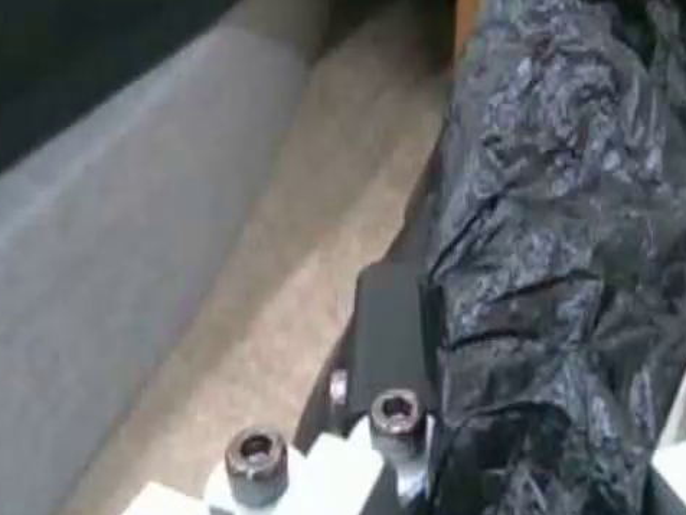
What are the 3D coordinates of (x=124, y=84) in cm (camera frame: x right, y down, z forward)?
(-15.7, -9.5, 52.2)

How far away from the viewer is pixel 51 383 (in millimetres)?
497

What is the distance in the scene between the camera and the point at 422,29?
3.313 feet

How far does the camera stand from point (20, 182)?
0.460 meters

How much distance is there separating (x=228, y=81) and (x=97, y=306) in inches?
8.10

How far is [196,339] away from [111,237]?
0.438 feet

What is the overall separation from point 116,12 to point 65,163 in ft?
0.273

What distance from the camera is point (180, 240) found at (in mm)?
612

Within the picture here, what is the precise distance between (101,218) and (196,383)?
0.470 feet

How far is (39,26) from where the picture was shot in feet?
1.422

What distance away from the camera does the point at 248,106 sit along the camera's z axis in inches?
27.64

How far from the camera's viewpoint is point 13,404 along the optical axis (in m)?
0.471

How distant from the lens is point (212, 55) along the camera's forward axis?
609 mm

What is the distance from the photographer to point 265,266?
69.6 cm

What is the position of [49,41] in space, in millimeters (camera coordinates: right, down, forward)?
(-179, -100, 445)

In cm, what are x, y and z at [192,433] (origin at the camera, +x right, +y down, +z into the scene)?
(-11.7, 10.3, 56.8)

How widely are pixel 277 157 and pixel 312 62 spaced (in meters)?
0.173
